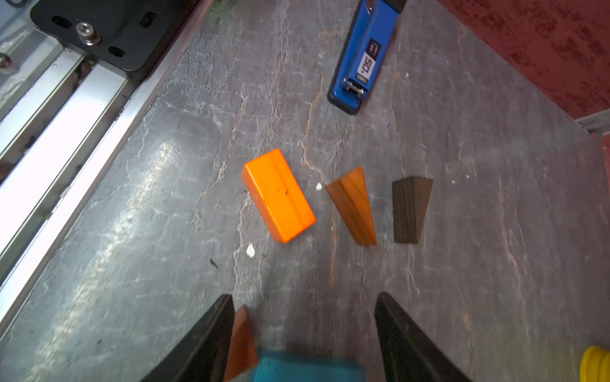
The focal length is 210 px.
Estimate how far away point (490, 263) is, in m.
0.261
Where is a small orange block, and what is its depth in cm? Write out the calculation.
Location: (267, 177)
Edge pixels: (258, 158), (297, 234)
Size in pixels = sqrt((297 - 258)^2 + (234 - 158)^2) = 85 px
True size ≈ 5.9 cm
Depth = focal length * true size / size in pixels = 210 * 5.9 / 85 = 14.6 cm
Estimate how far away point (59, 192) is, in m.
0.138
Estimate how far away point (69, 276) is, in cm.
13.2
